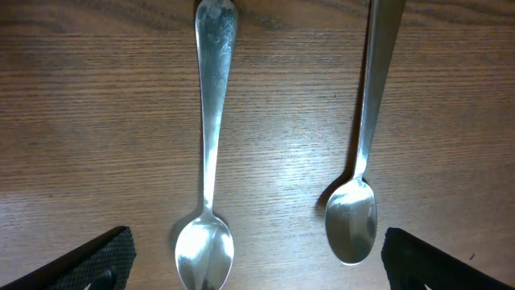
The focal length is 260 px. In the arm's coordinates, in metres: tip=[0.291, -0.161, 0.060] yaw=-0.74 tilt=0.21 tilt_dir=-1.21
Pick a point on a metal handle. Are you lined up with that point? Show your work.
Metal handle: pixel (217, 14)
Where the gripper would land: (233, 145)
Offset right in the image ~ -0.005 m
Offset up in the image ~ 0.070 m
Image right, in the arm's axes = (cos(yaw), sin(yaw)) = (cos(-0.74), sin(-0.74)) = (0.738, -0.674)
Image up, in the arm's axes = (-sin(yaw), cos(yaw)) = (0.674, 0.738)
Move = offset right * image right + offset up * image up = -0.005 * (0.738, -0.674) + 0.070 * (0.674, 0.738) = (0.043, 0.055) m
New position = tip + move = (0.291, -0.161) + (0.043, 0.055) = (0.334, -0.106) m
Distance to move = sqrt(0.043**2 + 0.055**2) = 0.070 m
Lined up (within 0.02 m)? 0.070 >= 0.02, so no
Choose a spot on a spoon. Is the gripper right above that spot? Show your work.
Spoon: pixel (351, 212)
Where the gripper would land: (233, 145)
Offset right in the image ~ 0.080 m
Offset up in the image ~ -0.057 m
Image right, in the arm's axes = (cos(yaw), sin(yaw)) = (cos(-0.74), sin(-0.74)) = (0.738, -0.674)
Image up, in the arm's axes = (-sin(yaw), cos(yaw)) = (0.674, 0.738)
Move = offset right * image right + offset up * image up = 0.080 * (0.738, -0.674) + (-0.057) * (0.674, 0.738) = (0.021, -0.096) m
New position = tip + move = (0.291, -0.161) + (0.021, -0.096) = (0.312, -0.257) m
Distance to move = sqrt(0.021**2 + (-0.096)**2) = 0.098 m
Lined up (within 0.02 m)? 0.098 >= 0.02, so no
